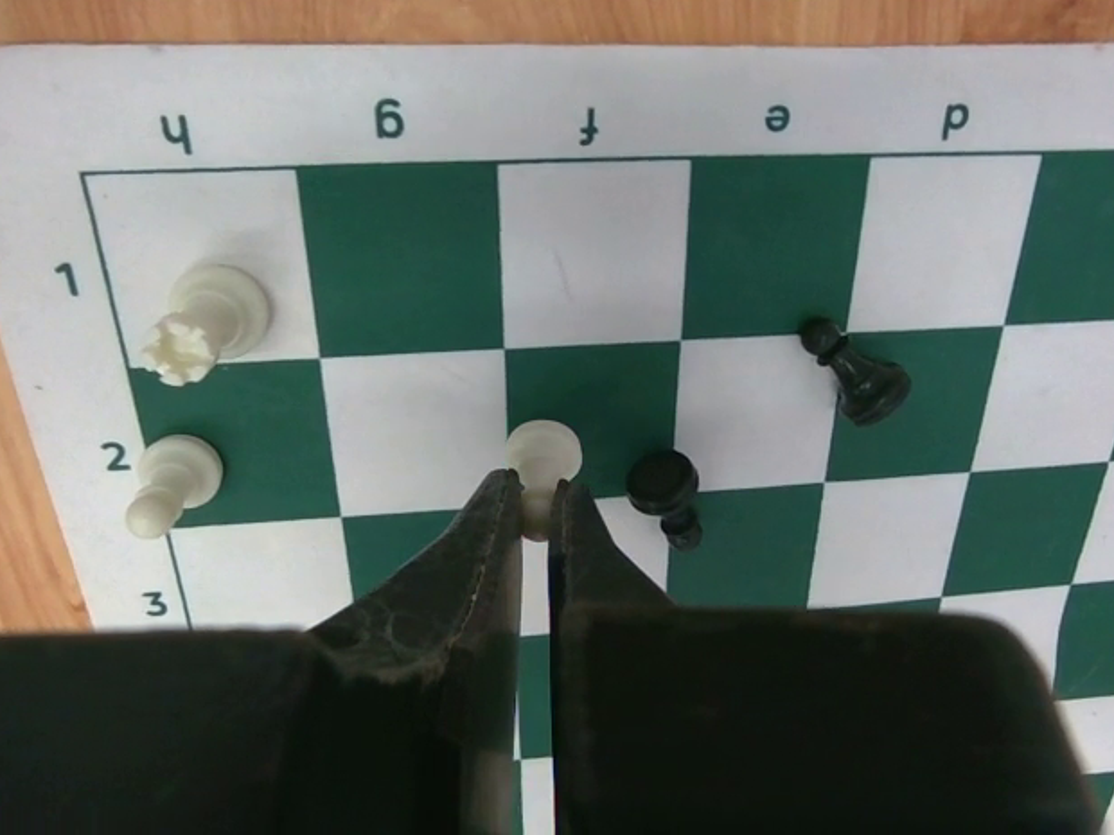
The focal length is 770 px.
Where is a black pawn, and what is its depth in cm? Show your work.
Pixel: (663, 474)
Edge pixels: (655, 515), (698, 474)
Span in pixels = √((698 − 655)² + (515 − 474)²) = 59 px
True span ≈ 1.3 cm
Depth = focal length × true span / span in pixels = 770 × 1.3 / 59 = 17.0 cm
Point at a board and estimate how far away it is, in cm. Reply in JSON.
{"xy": [541, 228], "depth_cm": 15.0}
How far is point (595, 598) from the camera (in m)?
0.086
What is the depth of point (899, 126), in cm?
15.1
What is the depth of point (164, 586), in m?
0.170
